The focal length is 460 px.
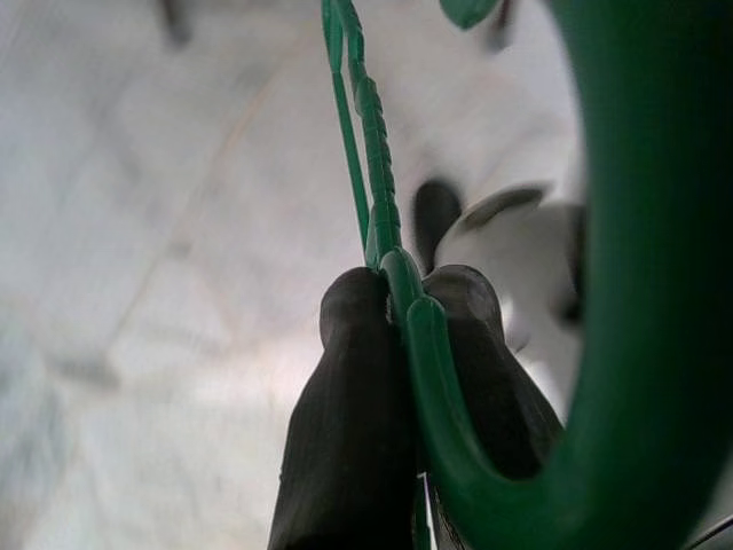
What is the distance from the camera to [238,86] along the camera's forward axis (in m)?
0.570

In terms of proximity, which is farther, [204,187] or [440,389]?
[204,187]

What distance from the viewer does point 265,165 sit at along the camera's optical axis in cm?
58.7

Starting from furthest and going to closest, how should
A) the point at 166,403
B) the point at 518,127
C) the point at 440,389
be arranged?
the point at 166,403 → the point at 518,127 → the point at 440,389

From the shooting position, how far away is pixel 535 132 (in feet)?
1.823

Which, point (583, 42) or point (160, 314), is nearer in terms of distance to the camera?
point (583, 42)

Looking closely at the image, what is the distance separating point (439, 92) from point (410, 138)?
63mm

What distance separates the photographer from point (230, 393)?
65.2cm

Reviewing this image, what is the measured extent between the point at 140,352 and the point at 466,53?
23.27 inches

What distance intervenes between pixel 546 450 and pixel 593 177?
0.042 metres

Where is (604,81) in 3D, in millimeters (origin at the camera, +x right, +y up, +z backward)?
(35, 29, -67)

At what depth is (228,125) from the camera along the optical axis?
0.581 m

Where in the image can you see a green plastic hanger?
[383,229]

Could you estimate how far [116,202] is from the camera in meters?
0.612

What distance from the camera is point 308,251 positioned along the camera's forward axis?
604mm

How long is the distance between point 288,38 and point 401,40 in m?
0.137

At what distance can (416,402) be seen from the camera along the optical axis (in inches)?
2.54

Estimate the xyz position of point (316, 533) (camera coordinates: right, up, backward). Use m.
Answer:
(-0.006, -0.031, -0.056)
